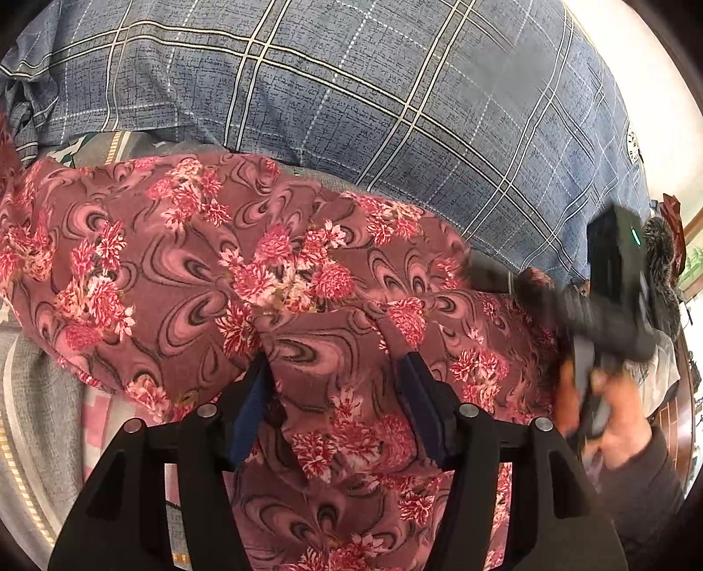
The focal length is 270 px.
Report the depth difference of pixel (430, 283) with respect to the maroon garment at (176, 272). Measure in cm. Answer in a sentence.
Pixel (430, 283) sits 7.2 centimetres further back.
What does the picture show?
A black two-fingered gripper is over a maroon floral cloth, with blue plaid fabric behind it and a hand holding a dark device on the right.
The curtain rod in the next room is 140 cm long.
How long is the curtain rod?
140 cm
